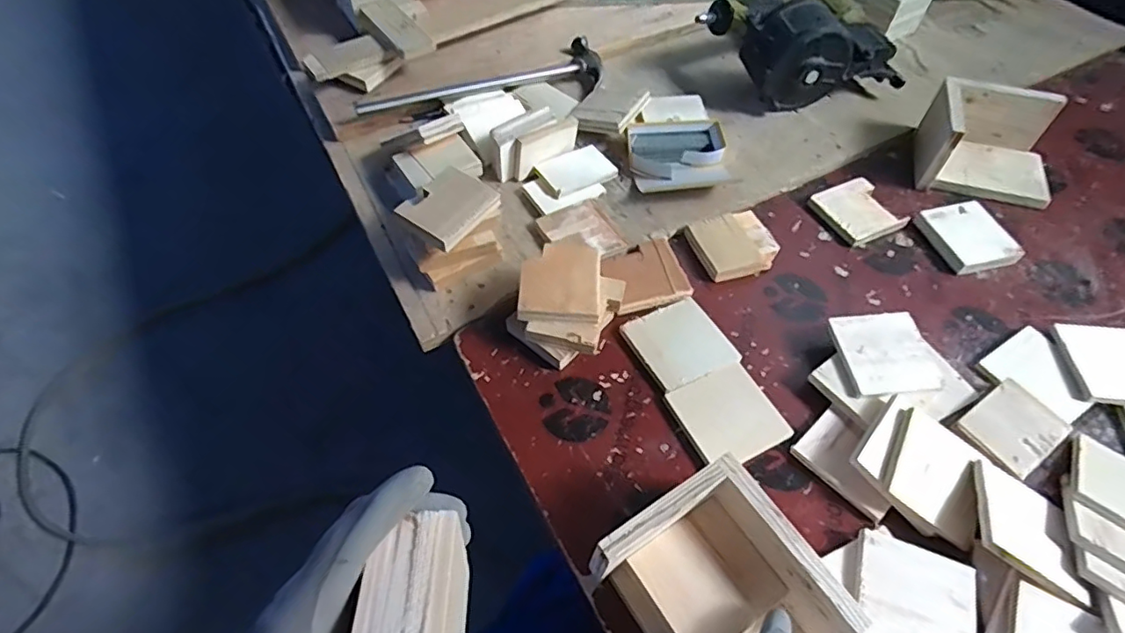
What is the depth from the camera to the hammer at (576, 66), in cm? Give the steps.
Edges: (354, 104), (601, 78)
Physical size across the line of sight: about 35.2 cm
Apparent size = sqrt((601 - 354)^2 + (104 - 78)^2) = 248 px
Focal length: about 570 px
Distance from the camera = focal length * physical size / apparent size = 570 * 35.2 / 248 = 80.9 cm
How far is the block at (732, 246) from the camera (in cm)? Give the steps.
Edges: (696, 256), (772, 236)
Physical size across the line of sight: about 9.5 cm
Apparent size = sqrt((772 - 696)^2 + (256 - 236)^2) = 79 px
Distance from the camera = focal length * physical size / apparent size = 570 * 9.5 / 79 = 68.5 cm
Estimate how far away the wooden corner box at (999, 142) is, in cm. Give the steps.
Edges: (913, 142), (1043, 164)
Physical size across the line of sight: about 17.1 cm
Apparent size = sqrt((1043 - 913)^2 + (164 - 142)^2) = 132 px
Distance from the camera = focal length * physical size / apparent size = 570 * 17.1 / 132 = 73.8 cm
